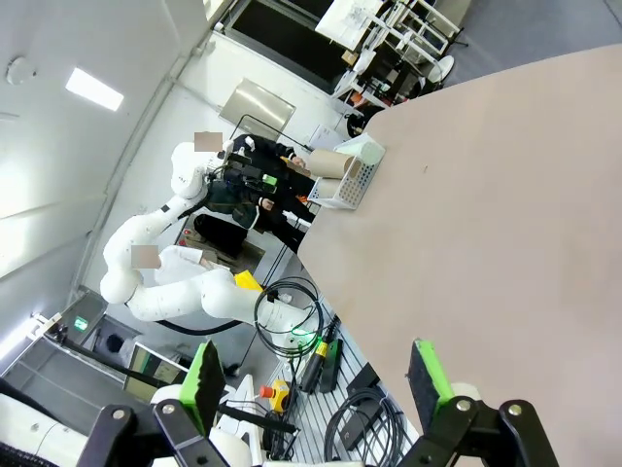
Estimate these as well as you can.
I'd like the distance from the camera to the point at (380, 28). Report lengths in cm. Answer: 285.0 cm.
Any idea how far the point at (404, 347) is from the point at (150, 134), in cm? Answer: 421.9 cm.
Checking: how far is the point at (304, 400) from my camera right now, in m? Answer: 0.972 m.
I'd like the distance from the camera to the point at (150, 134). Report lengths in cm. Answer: 383.7 cm.
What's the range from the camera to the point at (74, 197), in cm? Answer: 294.8 cm.
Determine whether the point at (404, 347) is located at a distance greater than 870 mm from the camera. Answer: No.
